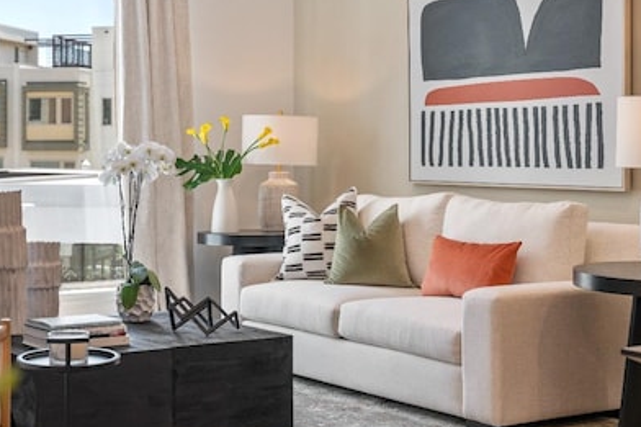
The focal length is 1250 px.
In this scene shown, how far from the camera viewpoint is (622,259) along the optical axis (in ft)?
16.9

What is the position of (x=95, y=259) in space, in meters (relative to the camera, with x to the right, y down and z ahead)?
(-1.24, 0.25, 6.84)

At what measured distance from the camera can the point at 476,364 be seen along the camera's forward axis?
4.67m

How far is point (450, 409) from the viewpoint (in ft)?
16.0

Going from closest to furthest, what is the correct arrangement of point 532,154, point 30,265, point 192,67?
point 30,265
point 532,154
point 192,67

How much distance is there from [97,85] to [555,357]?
3184mm

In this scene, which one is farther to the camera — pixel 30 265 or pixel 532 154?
pixel 532 154

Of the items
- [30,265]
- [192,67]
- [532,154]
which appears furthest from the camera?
[192,67]

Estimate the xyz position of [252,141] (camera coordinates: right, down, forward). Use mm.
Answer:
(-365, -388, 6719)

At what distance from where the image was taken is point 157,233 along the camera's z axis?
684cm

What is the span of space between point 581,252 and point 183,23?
2767 mm

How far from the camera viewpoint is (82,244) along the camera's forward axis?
6.80 meters

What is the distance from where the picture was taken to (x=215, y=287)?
23.8 feet

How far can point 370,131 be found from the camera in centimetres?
689

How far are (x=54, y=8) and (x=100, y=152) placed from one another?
82 cm

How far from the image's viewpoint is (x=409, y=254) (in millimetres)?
5939

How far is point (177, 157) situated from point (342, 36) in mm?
1179

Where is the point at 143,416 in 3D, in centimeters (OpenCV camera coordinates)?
(-63, 72, 444)

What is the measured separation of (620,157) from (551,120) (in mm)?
1059

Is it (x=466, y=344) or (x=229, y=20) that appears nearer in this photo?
(x=466, y=344)

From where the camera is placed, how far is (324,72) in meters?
7.21

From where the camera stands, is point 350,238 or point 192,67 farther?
point 192,67

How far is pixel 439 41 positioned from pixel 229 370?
245 cm
